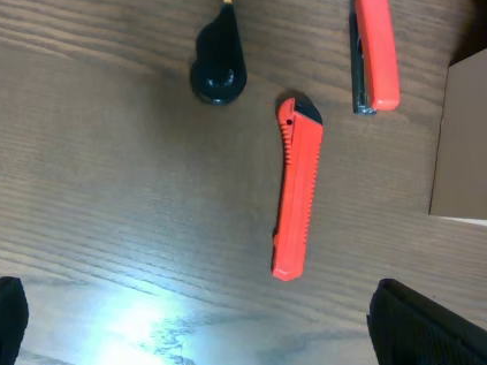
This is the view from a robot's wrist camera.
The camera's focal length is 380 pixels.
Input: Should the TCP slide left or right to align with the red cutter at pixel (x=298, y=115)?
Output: right
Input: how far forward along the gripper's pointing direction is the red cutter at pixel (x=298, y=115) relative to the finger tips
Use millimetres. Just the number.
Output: 223
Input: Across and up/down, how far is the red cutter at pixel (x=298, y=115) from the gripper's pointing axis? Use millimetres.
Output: 85 to the right / 25 down
